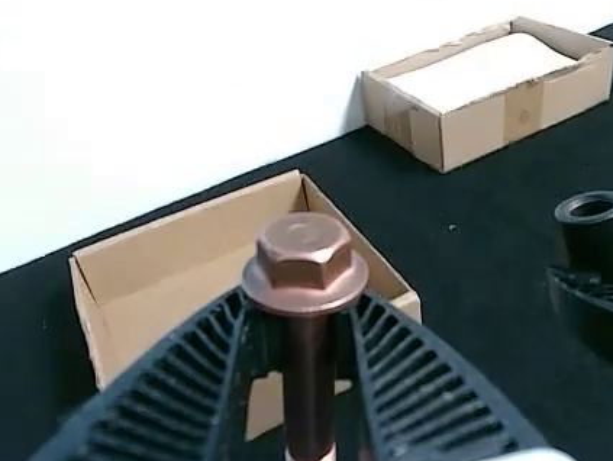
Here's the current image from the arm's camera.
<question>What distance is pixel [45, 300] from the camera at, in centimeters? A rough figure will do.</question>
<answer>The depth is 49 cm.</answer>
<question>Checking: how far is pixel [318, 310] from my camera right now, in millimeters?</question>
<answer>Approximately 115 mm.</answer>
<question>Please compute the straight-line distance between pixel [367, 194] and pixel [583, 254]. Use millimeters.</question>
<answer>Roughly 376 mm.</answer>
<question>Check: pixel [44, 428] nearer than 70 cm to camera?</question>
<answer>yes</answer>
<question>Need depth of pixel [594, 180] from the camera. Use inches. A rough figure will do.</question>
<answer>About 19 in from the camera.</answer>
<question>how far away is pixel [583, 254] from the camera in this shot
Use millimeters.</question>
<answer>Approximately 151 mm.</answer>
